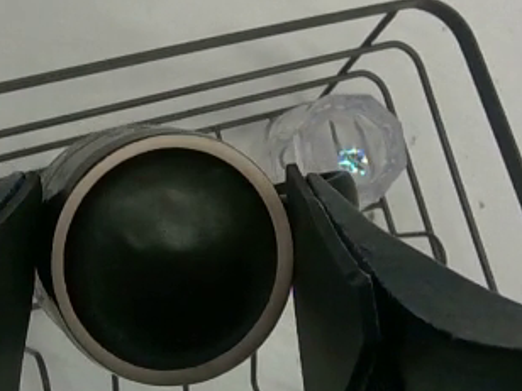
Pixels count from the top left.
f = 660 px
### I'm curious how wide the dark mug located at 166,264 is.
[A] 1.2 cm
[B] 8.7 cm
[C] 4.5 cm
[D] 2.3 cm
[C]

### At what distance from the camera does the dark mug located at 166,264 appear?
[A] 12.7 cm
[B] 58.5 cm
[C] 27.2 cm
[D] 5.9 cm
[A]

